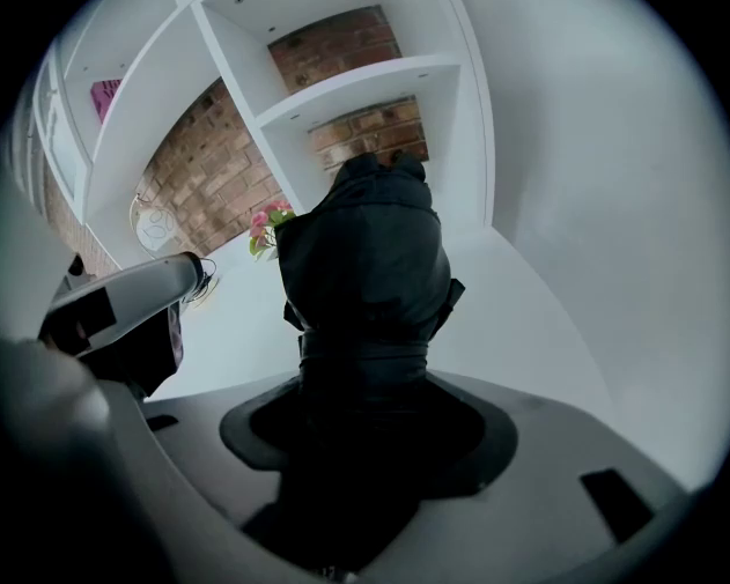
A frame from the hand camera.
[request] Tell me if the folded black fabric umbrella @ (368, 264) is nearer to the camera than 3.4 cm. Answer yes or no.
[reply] No.
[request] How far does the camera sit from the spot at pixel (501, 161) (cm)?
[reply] 28.1 cm.
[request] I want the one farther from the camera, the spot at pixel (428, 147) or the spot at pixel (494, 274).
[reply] The spot at pixel (428, 147) is the more distant one.
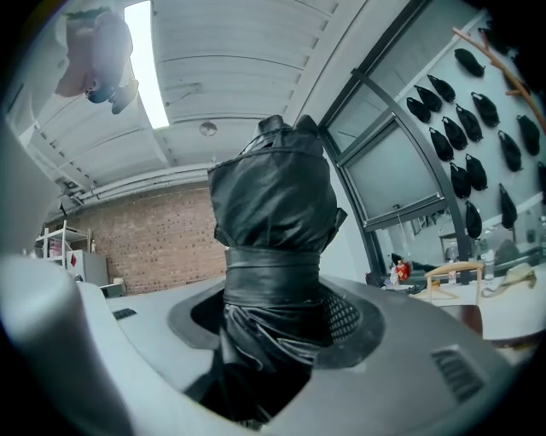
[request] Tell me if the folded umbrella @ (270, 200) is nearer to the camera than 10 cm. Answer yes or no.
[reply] Yes.
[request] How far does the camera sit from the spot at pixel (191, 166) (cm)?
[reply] 180.2 cm.
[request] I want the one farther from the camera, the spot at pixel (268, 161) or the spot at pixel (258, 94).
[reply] The spot at pixel (258, 94) is the more distant one.
